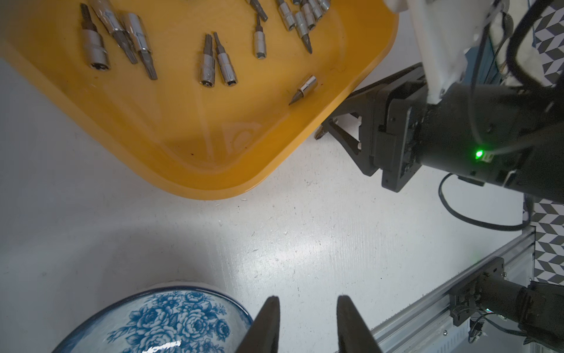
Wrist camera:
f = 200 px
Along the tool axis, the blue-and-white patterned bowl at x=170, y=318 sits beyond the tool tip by 3 centimetres.
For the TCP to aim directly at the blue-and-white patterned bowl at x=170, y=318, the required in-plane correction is 10 centimetres to the left and 7 centimetres down.
